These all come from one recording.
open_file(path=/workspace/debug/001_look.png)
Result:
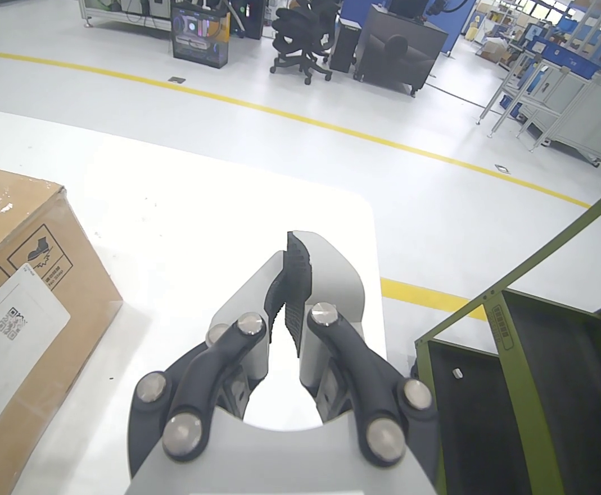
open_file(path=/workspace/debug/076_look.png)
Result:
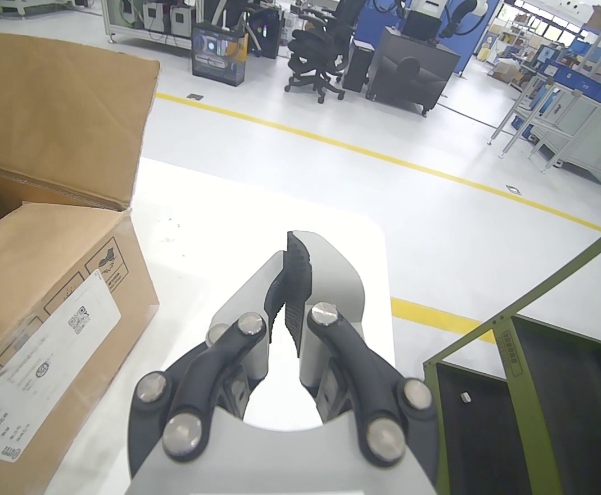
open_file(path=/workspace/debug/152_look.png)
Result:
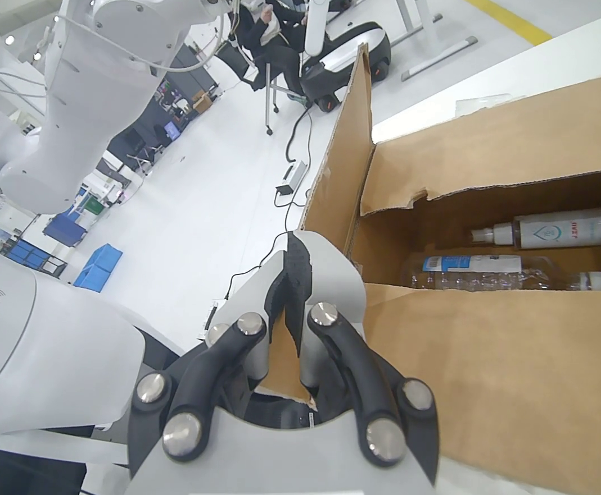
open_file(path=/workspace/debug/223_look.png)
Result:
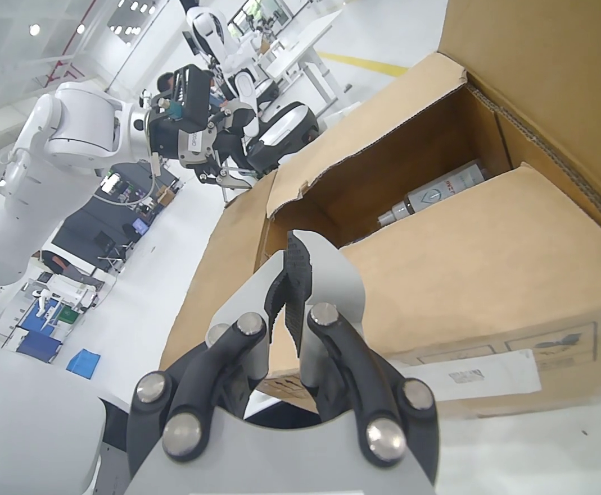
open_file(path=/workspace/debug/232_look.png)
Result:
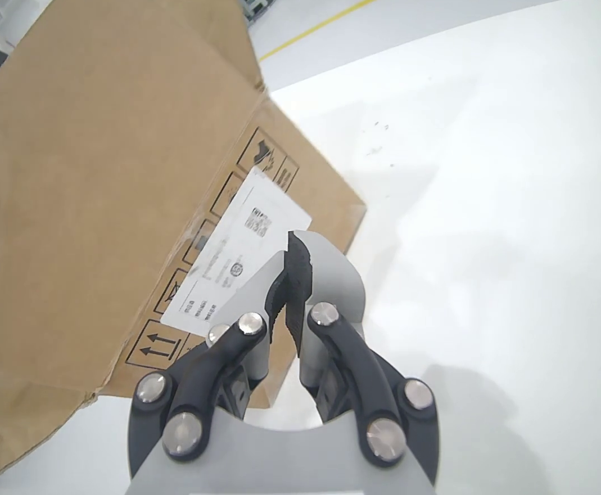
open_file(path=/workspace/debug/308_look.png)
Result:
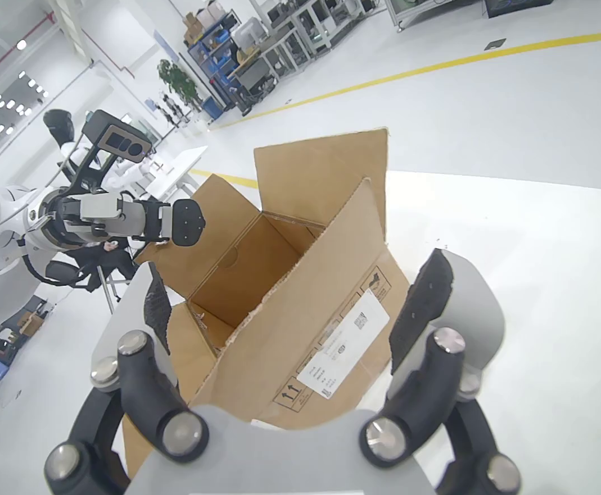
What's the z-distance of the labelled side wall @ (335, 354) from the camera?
approx. 30.4 centimeters
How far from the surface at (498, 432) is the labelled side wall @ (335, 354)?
approx. 18.8 centimeters
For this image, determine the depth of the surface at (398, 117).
approx. 196.1 centimeters
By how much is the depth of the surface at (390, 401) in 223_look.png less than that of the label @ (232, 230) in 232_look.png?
12.9 centimeters
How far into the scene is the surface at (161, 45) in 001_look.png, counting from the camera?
approx. 252.5 centimeters
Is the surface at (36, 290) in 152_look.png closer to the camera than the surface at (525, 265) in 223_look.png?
no
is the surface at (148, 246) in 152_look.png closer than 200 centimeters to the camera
no
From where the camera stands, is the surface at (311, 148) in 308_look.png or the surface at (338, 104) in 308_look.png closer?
the surface at (311, 148) in 308_look.png
